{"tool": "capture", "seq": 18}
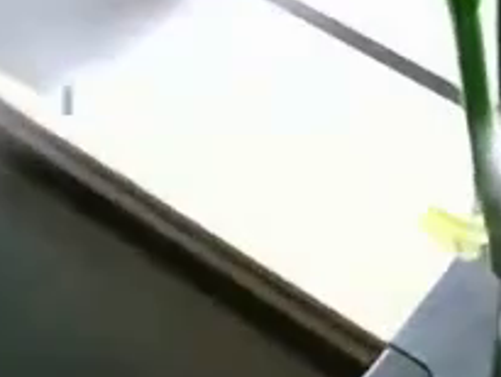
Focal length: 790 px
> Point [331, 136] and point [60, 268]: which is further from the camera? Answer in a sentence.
Point [331, 136] is farther.
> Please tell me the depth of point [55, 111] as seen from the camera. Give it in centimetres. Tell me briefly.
About 57.5 cm from the camera.
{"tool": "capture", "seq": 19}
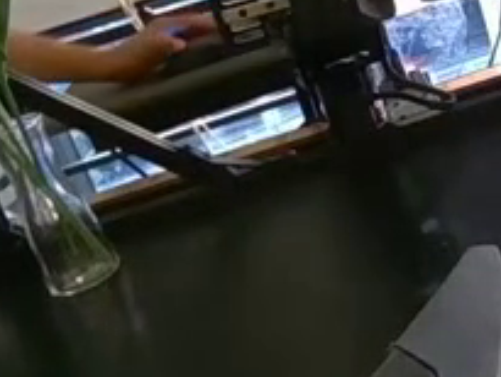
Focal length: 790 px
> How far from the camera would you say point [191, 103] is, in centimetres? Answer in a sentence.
The depth is 112.8 cm.
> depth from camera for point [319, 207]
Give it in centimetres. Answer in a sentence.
The depth is 68.8 cm.
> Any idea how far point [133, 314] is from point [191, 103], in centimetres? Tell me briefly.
approx 54.7 cm
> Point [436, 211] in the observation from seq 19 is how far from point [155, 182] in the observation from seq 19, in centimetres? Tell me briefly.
Best guess: 33.8 cm.
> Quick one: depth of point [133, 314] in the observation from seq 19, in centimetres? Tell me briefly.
Looks like 62.3 cm.
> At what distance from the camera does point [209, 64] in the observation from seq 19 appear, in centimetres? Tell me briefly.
Roughly 112.7 cm.
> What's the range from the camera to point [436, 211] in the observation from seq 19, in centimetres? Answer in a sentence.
I'd estimate 59.0 cm.
